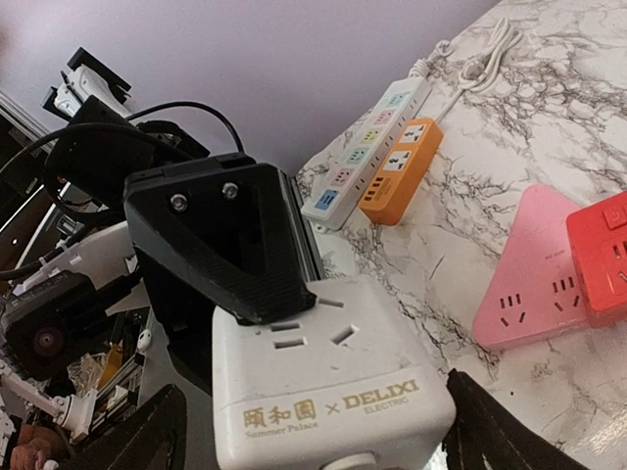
**I'm wondering how far the surface at 444,369 is from the surface at 267,226. Answer in a sentence.**
distance from the surface at 267,226 to the surface at 444,369 is roughly 8.6 in

**The surface at 267,226 is less than 2 in from camera, true? (Y/N)**
N.

**Guess how far the surface at 431,234 is from the lens. Answer in a sentence.**
The surface at 431,234 is at a depth of 13.7 in.

**The surface at 532,100: less than 8 in from camera? (Y/N)**
N.

**Please tell me the depth of the surface at 106,95 as seen from the camera. Answer in a sentence.**
From where the picture was taken, the surface at 106,95 is about 12.4 in away.

**Compute the depth of the surface at 444,369 in camera coordinates. Answer in a sentence.**
Looking through the camera, the surface at 444,369 is about 9.9 in away.

